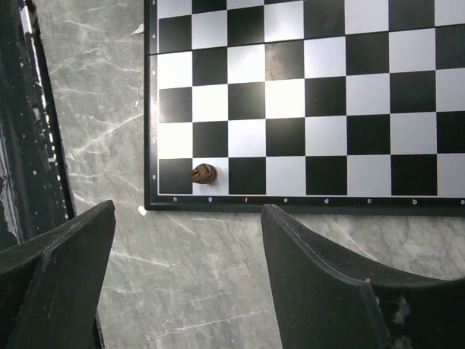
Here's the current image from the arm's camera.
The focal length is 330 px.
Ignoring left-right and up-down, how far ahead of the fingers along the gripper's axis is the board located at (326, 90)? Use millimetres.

137mm.

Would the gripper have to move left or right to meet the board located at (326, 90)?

Right.

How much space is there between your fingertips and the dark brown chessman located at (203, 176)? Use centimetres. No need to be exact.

11cm.

